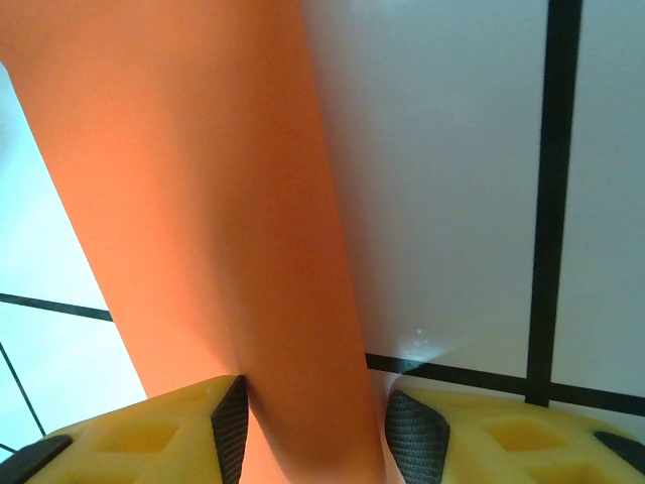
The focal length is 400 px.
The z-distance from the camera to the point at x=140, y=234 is 0.086 meters.
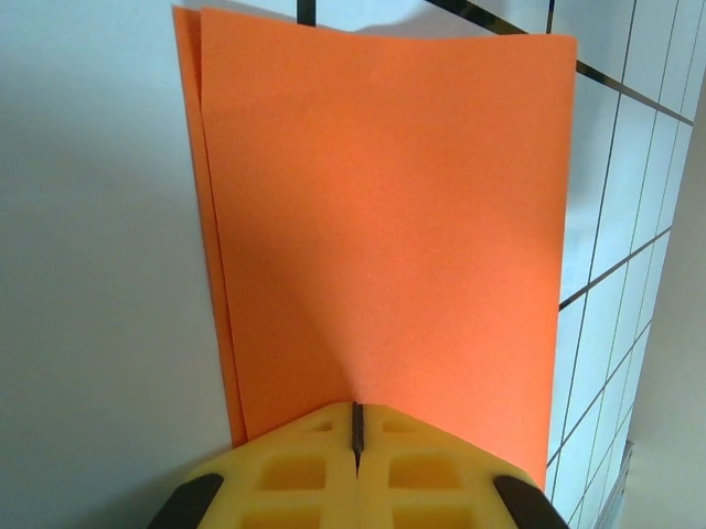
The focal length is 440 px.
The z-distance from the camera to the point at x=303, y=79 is 0.070 meters.
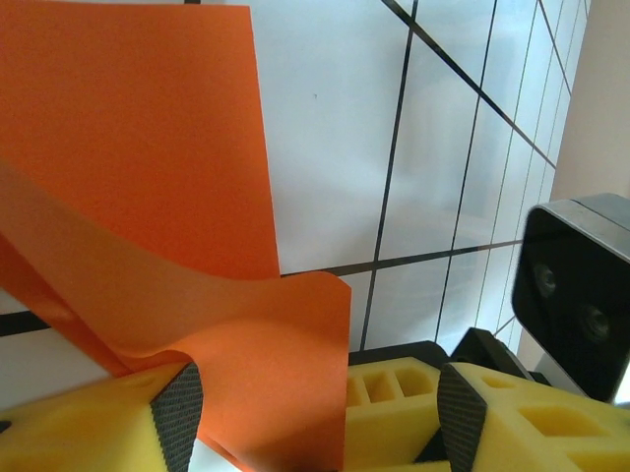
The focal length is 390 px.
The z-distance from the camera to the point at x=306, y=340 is 0.102 meters.
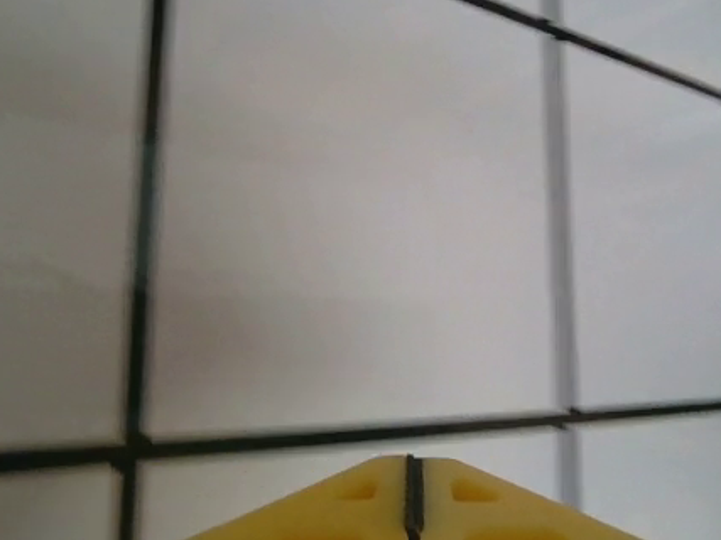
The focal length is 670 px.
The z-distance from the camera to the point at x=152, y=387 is 0.111 meters.
